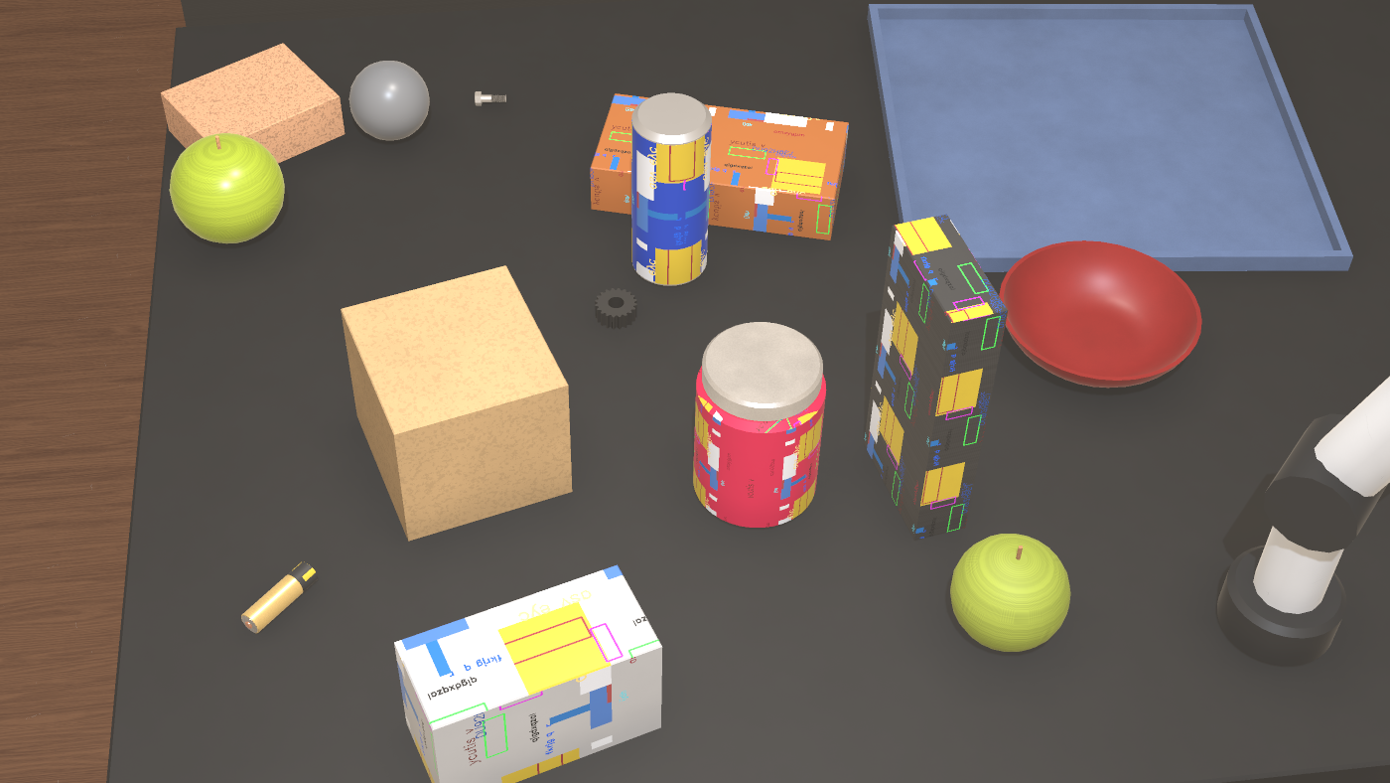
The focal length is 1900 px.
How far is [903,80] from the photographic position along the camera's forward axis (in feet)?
4.908

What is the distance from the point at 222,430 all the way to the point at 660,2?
0.558m

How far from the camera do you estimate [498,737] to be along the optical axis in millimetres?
1014

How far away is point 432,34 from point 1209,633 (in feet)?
2.568

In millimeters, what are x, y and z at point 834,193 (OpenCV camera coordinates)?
(99, -140, 1343)

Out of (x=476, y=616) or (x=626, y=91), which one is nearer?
(x=476, y=616)

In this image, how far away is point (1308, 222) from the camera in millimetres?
1390

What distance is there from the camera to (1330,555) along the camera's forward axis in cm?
106.5

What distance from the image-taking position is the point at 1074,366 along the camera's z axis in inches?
50.42

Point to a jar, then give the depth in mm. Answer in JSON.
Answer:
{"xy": [759, 424], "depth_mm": 1112}

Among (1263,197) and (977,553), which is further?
(1263,197)

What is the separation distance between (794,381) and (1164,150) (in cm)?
47.8

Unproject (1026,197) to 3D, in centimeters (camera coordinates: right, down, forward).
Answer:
(24.5, -14.3, 140.2)

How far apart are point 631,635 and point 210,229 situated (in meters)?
0.483

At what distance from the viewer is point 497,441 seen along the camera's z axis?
1137mm

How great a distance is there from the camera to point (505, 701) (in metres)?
0.995

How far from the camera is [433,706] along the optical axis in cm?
99.1

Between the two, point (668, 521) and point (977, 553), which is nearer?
point (977, 553)
